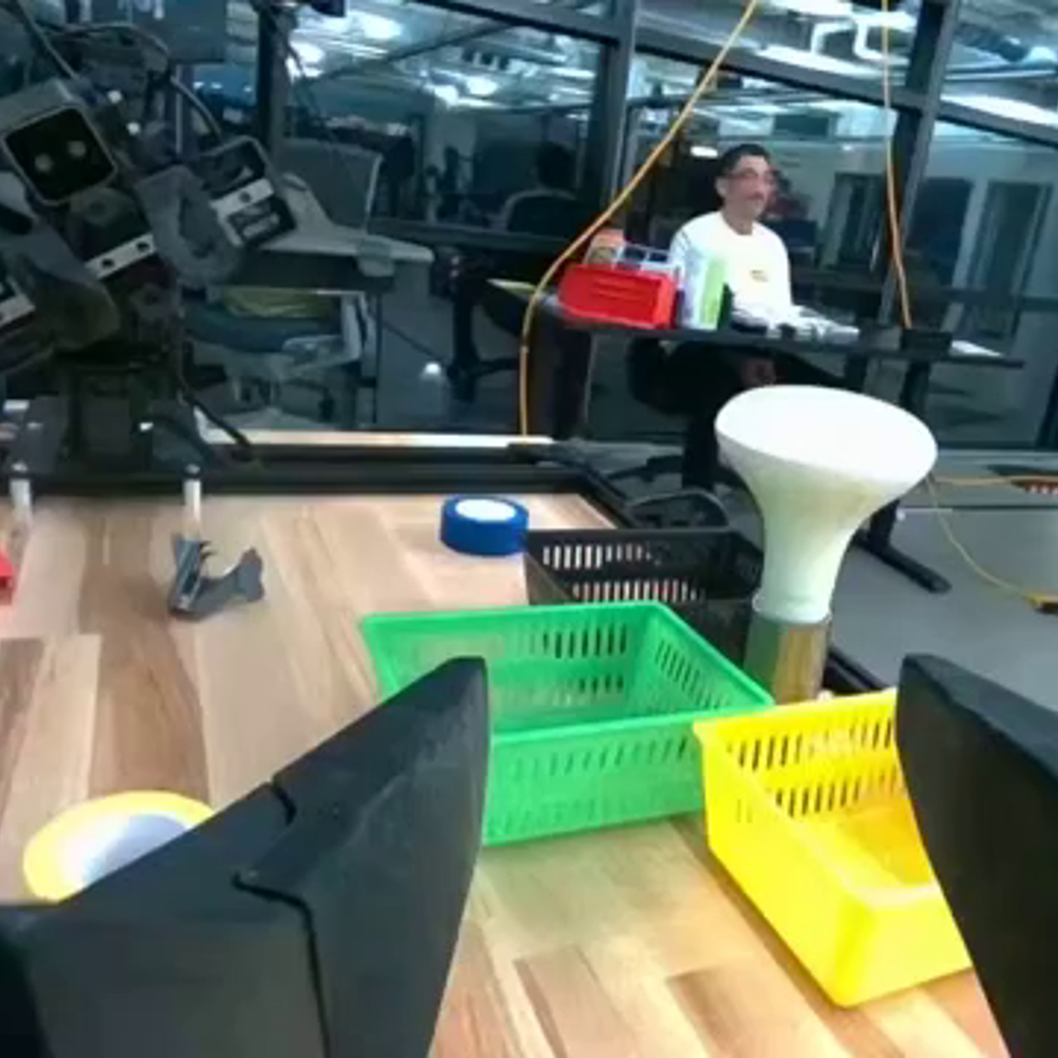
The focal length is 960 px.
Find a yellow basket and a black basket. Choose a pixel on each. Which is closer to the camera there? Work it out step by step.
Yellow basket: pixel (797, 833), depth ≈ 32.6 cm
Black basket: pixel (680, 568), depth ≈ 61.8 cm
Depths: 32.6 < 61.8
Answer: yellow basket
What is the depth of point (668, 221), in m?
3.383
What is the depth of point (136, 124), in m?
0.520
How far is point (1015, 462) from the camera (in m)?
4.897
